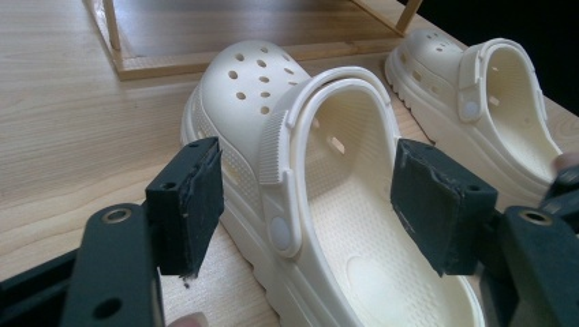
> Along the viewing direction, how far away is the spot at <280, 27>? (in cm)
41.1
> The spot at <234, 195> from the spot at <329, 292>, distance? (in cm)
7.8
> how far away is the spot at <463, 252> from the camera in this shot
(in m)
0.077
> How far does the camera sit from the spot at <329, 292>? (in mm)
125
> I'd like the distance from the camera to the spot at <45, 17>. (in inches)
11.6
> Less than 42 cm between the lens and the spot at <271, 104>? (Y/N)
Y
